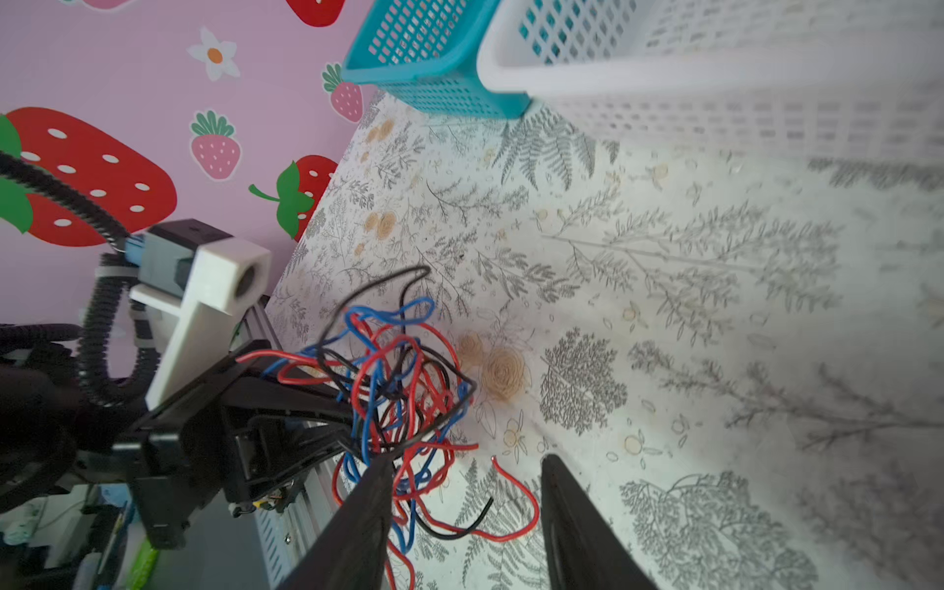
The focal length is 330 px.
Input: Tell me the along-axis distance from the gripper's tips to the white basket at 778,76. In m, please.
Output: 0.061 m
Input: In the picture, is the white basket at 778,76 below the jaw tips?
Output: No
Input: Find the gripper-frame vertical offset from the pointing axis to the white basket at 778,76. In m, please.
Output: Up 0.096 m
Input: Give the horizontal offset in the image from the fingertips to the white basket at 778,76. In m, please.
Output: Right 0.103 m
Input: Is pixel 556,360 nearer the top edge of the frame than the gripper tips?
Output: Yes
